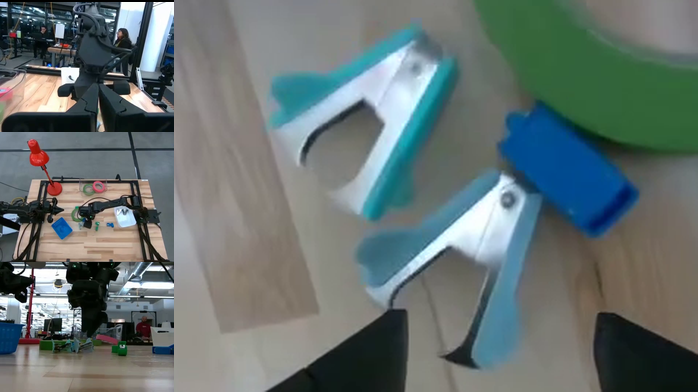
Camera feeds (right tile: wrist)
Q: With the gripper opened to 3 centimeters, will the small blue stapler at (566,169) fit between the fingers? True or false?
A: True
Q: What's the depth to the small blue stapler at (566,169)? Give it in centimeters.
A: 12.0 centimeters
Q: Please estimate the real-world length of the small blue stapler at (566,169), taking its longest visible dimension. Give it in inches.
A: 1.6 inches
